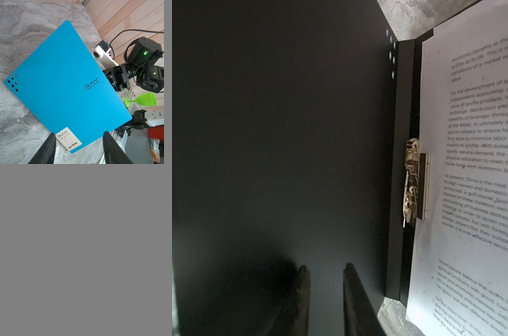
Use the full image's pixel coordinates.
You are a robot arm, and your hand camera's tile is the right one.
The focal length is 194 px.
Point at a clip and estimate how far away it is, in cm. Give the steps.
Pixel: (415, 180)
Edge pixels: (413, 226), (418, 140)
Span in pixels = sqrt((418 - 413)^2 + (226 - 140)^2) = 86 px
Physical span ≈ 9.4 cm
Depth = focal length * physical span / span in pixels = 194 * 9.4 / 86 = 21.2 cm
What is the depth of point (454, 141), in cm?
17.9
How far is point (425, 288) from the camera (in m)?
0.218
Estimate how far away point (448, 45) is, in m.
0.182
